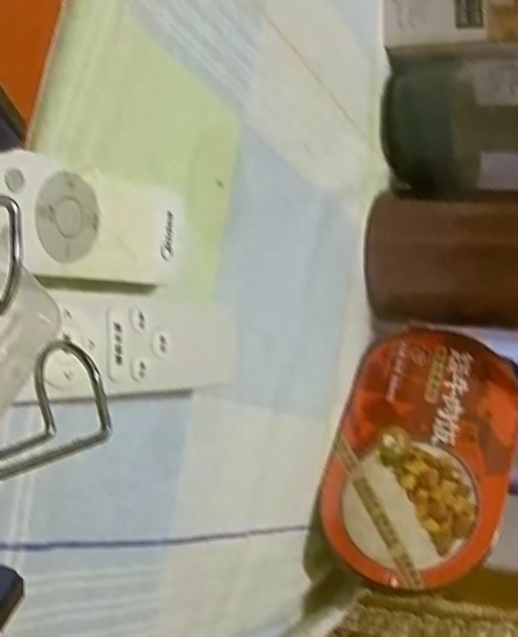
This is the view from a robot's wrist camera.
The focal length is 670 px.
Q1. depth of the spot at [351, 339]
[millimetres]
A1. Around 509mm.

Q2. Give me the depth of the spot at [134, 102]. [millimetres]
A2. Around 282mm.

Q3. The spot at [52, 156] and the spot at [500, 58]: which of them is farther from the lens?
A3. The spot at [500, 58].

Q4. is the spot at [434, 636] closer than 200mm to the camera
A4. No.

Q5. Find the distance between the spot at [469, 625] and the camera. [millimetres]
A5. Around 484mm.

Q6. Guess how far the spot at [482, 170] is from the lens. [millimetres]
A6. Around 534mm.

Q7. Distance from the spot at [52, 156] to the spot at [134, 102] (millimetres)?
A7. Around 56mm.

